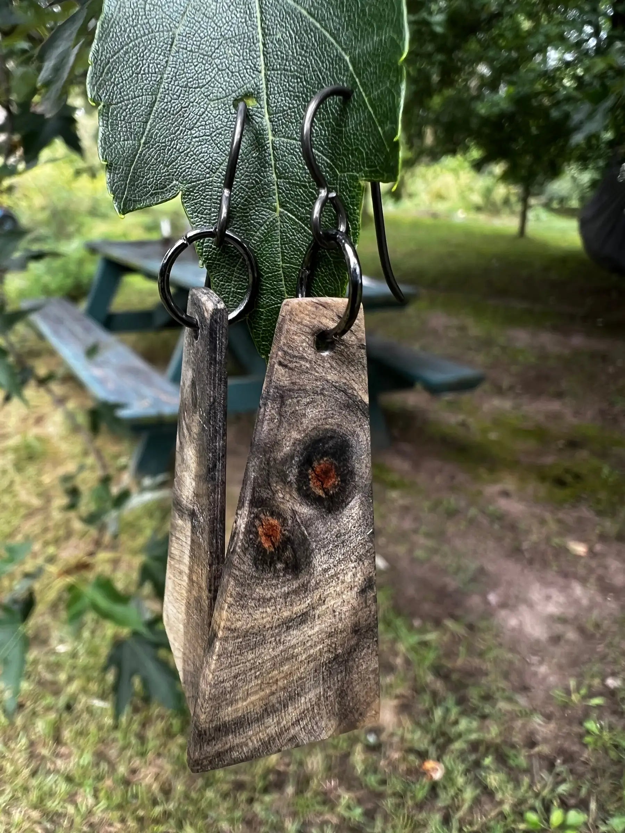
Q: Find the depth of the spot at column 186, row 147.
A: It's 7.6cm away.
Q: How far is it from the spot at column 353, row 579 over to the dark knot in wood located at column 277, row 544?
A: About 1.0cm apart.
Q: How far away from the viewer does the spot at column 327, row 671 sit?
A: 8.8cm or so.
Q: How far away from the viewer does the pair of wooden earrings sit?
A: Roughly 8.1cm.
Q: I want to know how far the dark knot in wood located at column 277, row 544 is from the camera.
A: Somewhere near 8.2cm.
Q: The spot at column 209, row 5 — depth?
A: Looks like 7.4cm.
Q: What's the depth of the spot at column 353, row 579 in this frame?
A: Depth: 8.6cm.
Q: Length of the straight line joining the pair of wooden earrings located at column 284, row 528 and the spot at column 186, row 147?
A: 3.8cm or so.
